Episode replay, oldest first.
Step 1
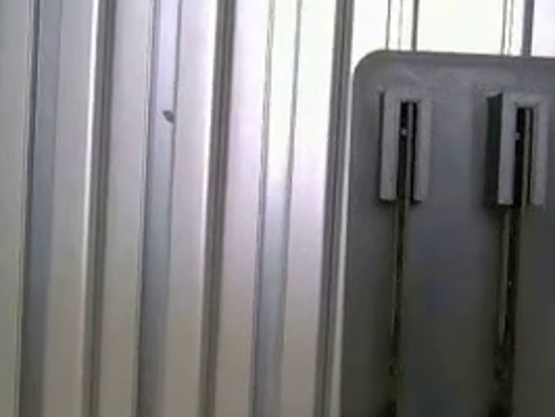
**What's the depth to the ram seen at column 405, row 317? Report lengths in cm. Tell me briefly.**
Roughly 27.2 cm.

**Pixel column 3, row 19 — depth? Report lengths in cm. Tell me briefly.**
Close to 28.6 cm.

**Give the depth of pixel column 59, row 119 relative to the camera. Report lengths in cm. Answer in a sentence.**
The camera is 28.5 cm from pixel column 59, row 119.

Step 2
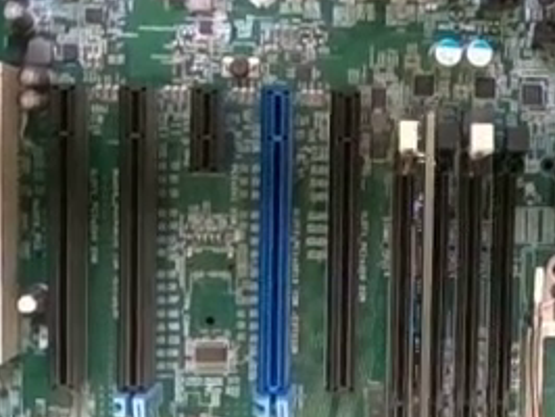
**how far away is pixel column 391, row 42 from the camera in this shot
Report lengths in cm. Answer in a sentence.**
It's roughly 24.8 cm from the lens.

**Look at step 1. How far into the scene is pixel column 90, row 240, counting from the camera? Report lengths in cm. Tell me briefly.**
Approximately 28.6 cm.

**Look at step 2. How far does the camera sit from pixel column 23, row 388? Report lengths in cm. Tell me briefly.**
About 25.4 cm.

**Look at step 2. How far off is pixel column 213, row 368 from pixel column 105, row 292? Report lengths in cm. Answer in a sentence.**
It's about 4.0 cm.

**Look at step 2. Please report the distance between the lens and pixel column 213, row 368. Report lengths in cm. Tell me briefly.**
Around 25.2 cm.

